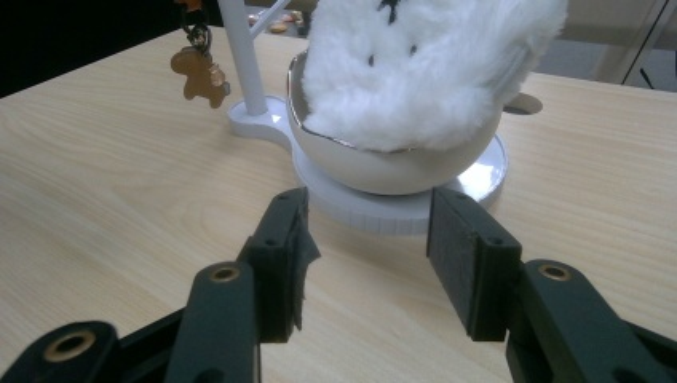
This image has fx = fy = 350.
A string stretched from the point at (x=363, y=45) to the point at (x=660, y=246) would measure 220 millimeters.
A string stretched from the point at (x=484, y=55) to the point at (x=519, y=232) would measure 137 millimeters.
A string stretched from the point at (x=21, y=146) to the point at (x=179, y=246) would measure 238 millimeters.
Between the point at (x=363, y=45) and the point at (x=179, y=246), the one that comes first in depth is the point at (x=363, y=45).
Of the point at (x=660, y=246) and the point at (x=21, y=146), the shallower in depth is the point at (x=660, y=246).
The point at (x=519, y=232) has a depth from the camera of 227 millimeters.
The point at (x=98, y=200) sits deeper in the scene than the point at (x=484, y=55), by 135 millimeters.
